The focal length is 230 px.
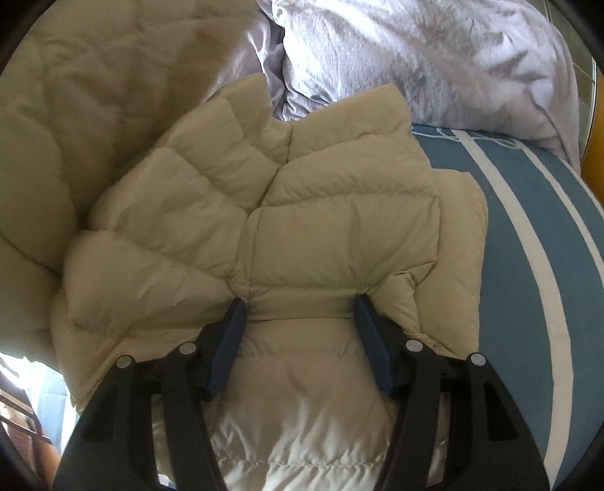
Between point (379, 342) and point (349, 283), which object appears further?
point (349, 283)

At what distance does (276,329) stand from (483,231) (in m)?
0.124

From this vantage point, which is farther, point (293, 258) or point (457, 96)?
point (457, 96)

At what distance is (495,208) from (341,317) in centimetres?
17.8

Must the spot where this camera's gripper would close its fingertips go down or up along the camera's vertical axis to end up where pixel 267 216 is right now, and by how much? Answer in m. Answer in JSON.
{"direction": "up", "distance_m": 0.052}

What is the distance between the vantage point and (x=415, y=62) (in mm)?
199

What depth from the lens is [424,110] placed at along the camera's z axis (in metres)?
0.253

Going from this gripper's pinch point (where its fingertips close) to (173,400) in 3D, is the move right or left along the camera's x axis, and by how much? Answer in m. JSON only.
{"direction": "left", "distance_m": 0.038}

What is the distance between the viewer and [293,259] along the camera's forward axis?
0.107 metres

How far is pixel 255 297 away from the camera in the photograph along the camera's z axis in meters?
0.111

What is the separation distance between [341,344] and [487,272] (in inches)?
4.57

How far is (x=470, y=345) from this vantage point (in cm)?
7.2

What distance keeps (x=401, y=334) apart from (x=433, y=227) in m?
0.054

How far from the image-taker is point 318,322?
109 mm

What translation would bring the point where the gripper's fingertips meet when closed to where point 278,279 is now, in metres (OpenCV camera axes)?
(-0.012, -0.021, -0.021)

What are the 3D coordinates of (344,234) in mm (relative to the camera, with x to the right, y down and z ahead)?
(19, -6, 104)

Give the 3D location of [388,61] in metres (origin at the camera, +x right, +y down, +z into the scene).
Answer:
(0.112, -0.238, 0.212)

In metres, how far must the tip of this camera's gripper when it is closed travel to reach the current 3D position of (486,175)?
0.241

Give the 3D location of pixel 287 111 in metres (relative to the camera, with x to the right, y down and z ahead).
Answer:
(-0.023, -0.223, 0.337)

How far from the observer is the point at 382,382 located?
0.226 ft

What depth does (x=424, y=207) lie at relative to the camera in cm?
10.2

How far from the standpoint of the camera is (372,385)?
7.4 cm

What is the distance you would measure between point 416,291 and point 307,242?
0.057 m

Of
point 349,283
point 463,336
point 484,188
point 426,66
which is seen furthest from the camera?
point 426,66

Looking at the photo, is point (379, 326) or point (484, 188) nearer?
point (379, 326)

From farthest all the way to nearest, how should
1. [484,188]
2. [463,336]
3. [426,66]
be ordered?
[426,66] → [484,188] → [463,336]

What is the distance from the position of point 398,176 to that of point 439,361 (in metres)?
0.083
